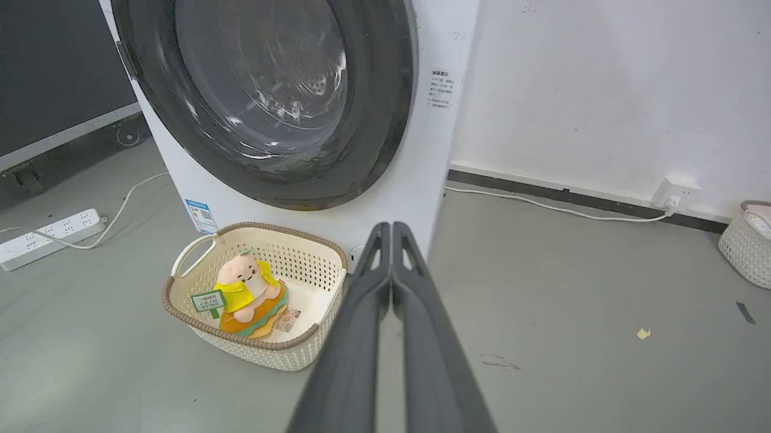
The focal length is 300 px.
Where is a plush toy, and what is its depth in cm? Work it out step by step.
Pixel: (255, 293)
Edge pixels: (215, 285), (285, 302)
Size in pixels = √((285 - 215)² + (302 - 285)²) = 72 px
True size ≈ 13.7 cm
Distance = focal length × true size / size in pixels = 300 × 13.7 / 72 = 57.1 cm
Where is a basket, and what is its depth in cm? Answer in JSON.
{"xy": [306, 259], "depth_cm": 65.2}
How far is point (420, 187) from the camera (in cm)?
48.8
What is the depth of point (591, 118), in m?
0.825
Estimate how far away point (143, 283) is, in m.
0.695
